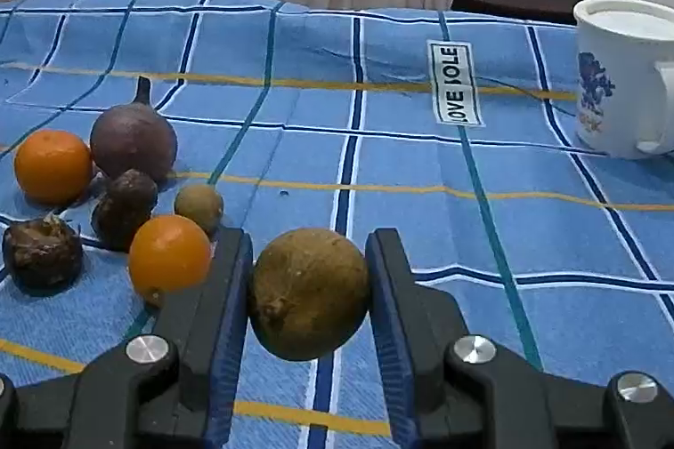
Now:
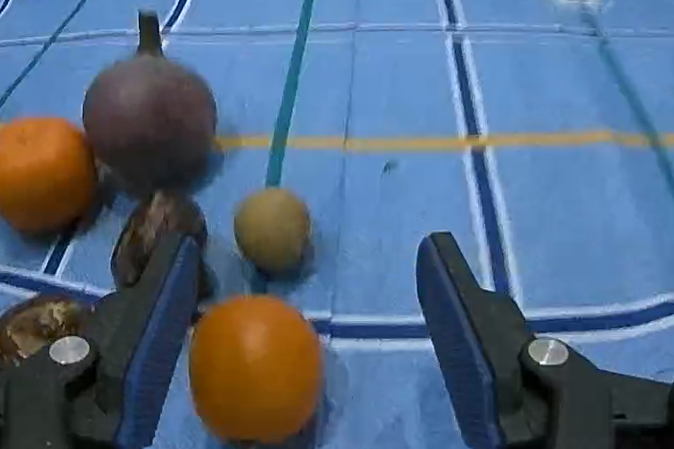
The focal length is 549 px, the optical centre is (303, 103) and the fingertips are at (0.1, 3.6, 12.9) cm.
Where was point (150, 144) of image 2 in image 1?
[132, 153]
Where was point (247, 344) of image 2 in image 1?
[167, 238]
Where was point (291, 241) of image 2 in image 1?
[208, 211]
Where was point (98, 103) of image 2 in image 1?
[102, 124]
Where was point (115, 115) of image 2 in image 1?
[112, 131]
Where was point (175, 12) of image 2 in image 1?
[161, 104]
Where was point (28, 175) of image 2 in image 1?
[46, 162]
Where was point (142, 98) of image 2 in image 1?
[132, 124]
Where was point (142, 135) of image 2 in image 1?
[128, 145]
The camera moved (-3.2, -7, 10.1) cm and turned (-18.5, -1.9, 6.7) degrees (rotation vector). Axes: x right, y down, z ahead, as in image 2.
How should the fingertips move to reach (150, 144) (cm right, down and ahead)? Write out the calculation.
In image 1: (132, 153)
Lens distortion: small
Without the rotation = (132, 153) rotated by (18.5, 1.9, -6.7) degrees = (146, -7)
Shift in y = -7 - 144 = -151 px
Pixels from centre = -7 - 103 = -110 px
Depth = (focal length * move down - pixels from centre * move ahead) / shift = (549 * (-7) - (-110) * 10.1) / (-151) = (-3843 - (-1111)) / (-151) = -2732 / (-151) = 18.1 cm
Right of the camera: about -5.2 cm
Down from the camera: about 1.4 cm
Offset = (right, down, depth) - fingertips = (-5.2, 1.4, 18.1) - (0.1, 3.6, 12.9) = (-5.3, -2.2, 5.2) cm
Between the fingers? no
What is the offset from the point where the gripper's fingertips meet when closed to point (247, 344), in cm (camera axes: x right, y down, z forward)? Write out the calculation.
In image 1: (167, 238)
Lens distortion: large, but it has little effect on this depth
Without the rotation = (167, 238) rotated by (18.5, 1.9, -6.7) degrees = (196, 71)
Shift in y = 71 - 344 = -273 px
Pixels from centre = 71 - 103 = -32 px
Depth = (focal length * move down - pixels from centre * move ahead) / shift = (549 * (-7) - (-32) * 10.1) / (-273) = (-3843 - (-323.2)) / (-273) = -3519.8 / (-273) = 12.9 cm
Right of the camera: about -1.4 cm
Down from the camera: about 6.1 cm
Offset = (right, down, depth) - fingertips = (-1.4, 6.1, 12.9) - (0.1, 3.6, 12.9) = (-1.5, 2.5, 0.0) cm
Between the fingers? no
